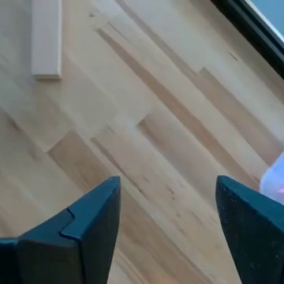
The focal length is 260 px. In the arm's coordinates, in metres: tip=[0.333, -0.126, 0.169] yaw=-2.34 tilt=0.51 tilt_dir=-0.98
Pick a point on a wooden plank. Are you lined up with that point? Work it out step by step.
Wooden plank: at (47, 39)
Spot straight below the gripper: (137, 182)
Error right in the picture ~ -0.101 m
Error up in the picture ~ 0.152 m
Picture right, in the arm's axes = (cos(yaw), sin(yaw)) = (cos(-2.34), sin(-2.34)) = (-0.696, -0.718)
Picture up, in the arm's axes = (-sin(yaw), cos(yaw)) = (0.718, -0.696)
Move = error right * picture right + error up * picture up = -0.101 * (-0.696, -0.718) + 0.152 * (0.718, -0.696) = (0.179, -0.033) m
New position = tip + move = (0.333, -0.126) + (0.179, -0.033) = (0.512, -0.159) m
Distance to move = sqrt(0.179**2 + (-0.033)**2) = 0.182 m
Lined up (within 0.02 m)? 0.182 >= 0.02, so no
